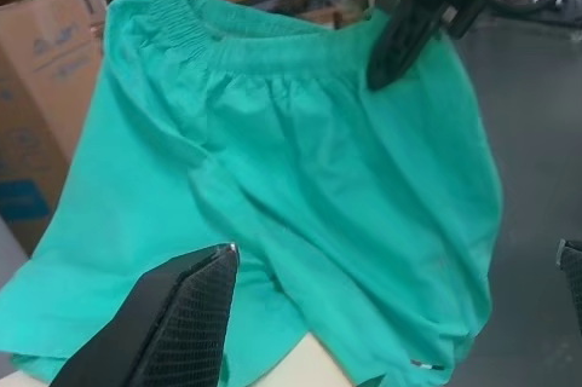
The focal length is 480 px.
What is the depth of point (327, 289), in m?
0.36
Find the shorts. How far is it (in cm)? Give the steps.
Pixel: (303, 189)
Endpoints: (70, 166), (492, 255)
Apparent size = √((492 − 70)² + (255 − 166)²) = 431 px
Actual size ≈ 34.5 cm
Depth = focal length × actual size ÷ apparent size = 480 × 34.5 ÷ 431 = 38.4 cm
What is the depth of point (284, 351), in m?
0.30
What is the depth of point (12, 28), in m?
1.03
